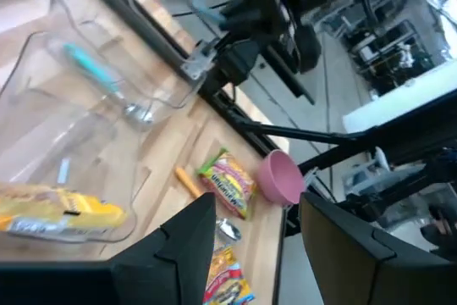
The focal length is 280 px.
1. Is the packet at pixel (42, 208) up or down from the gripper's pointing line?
Down.
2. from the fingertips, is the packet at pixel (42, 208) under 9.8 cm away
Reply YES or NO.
NO.
